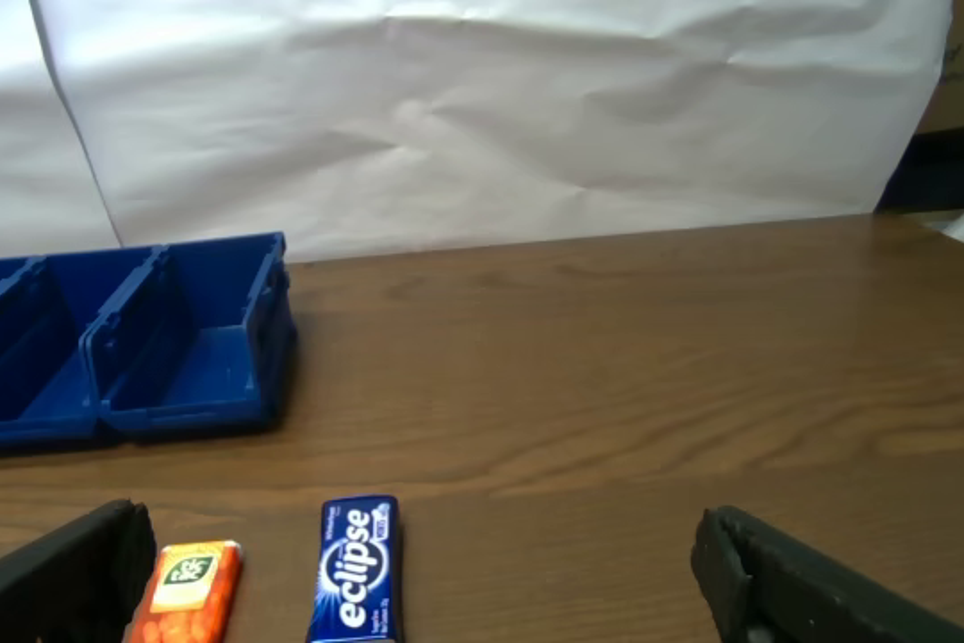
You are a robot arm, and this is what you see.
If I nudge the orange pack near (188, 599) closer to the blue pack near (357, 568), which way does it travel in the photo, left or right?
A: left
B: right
B
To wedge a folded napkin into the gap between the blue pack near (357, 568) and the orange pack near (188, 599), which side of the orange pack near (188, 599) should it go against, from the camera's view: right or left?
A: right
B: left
A
